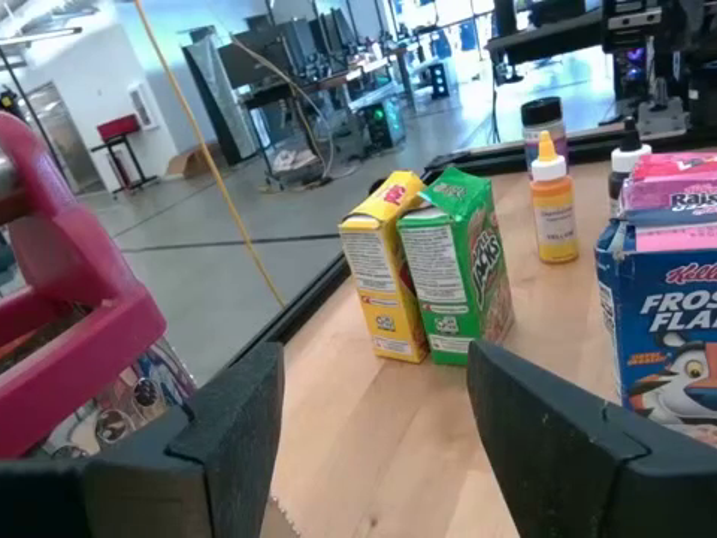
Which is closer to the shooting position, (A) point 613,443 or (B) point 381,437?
(A) point 613,443

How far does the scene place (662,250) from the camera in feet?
0.669

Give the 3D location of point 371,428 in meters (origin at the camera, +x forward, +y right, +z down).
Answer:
(0.330, 0.008, 0.109)

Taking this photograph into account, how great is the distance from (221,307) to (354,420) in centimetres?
257.0

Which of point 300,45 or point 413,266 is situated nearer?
point 413,266

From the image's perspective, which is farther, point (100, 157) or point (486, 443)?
point (100, 157)

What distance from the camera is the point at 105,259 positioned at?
0.125m

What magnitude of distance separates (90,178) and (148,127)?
1.017m

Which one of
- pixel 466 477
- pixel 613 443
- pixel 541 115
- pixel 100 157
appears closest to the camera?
pixel 613 443

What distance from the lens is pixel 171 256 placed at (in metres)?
3.970

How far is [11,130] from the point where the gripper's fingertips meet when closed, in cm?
11.2

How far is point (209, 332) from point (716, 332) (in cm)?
250.8

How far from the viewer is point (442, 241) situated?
0.311 metres

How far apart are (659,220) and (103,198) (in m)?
6.988

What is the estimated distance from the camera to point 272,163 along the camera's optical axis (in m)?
5.462

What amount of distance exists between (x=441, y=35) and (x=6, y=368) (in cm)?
545.9

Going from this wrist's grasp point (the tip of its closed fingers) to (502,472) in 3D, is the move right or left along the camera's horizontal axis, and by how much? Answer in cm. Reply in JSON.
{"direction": "right", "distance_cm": 2.4}

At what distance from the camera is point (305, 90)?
5087 millimetres

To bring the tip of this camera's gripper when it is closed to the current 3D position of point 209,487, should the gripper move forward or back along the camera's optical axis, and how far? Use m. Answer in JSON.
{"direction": "back", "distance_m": 0.050}

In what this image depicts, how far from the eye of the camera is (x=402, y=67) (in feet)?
16.426

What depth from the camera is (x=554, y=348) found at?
34.9cm

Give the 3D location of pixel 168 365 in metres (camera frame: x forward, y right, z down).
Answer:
(0.139, -0.056, 0.028)

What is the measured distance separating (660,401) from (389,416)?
163mm

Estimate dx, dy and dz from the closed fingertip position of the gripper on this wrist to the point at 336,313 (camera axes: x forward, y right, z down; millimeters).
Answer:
(377, -26, 24)

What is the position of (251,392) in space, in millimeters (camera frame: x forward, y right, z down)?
(78, -17, 20)

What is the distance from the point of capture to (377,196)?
0.350 metres

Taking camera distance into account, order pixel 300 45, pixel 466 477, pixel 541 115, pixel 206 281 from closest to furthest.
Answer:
pixel 466 477 < pixel 541 115 < pixel 206 281 < pixel 300 45
